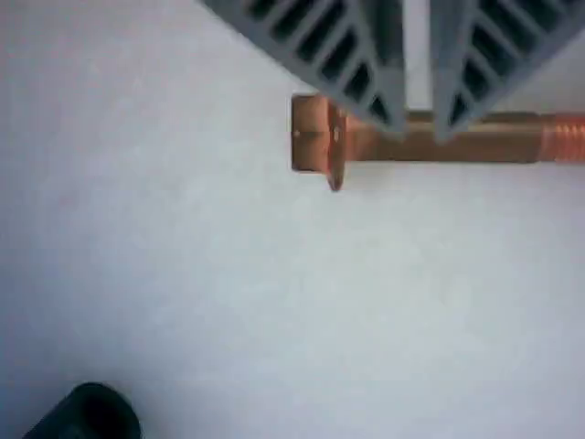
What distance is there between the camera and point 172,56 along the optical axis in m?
0.236

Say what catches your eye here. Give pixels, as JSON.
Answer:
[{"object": "bolt", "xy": [494, 139]}]

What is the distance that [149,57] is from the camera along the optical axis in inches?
9.26
